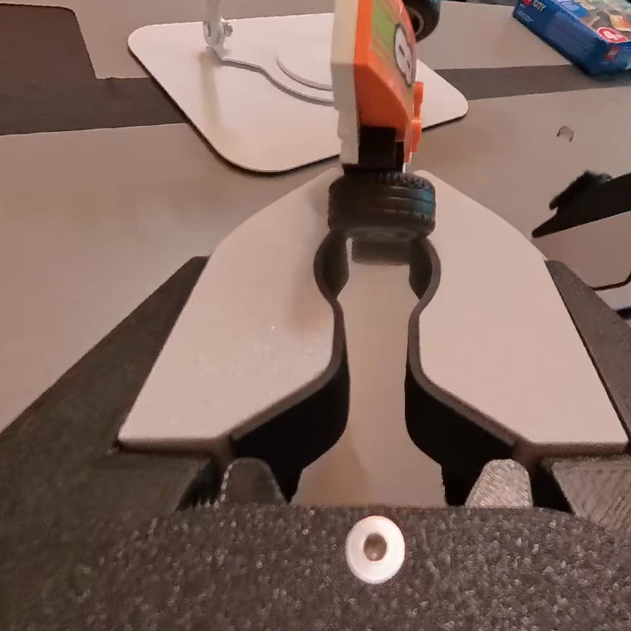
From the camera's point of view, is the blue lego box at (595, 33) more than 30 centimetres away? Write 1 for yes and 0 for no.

1

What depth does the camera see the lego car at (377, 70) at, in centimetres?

The depth is 7 centimetres.

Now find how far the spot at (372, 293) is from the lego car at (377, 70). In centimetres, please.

Best guess: 19 centimetres.

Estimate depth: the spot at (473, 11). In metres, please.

0.51 metres from the camera.

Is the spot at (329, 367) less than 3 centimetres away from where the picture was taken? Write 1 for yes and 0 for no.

0

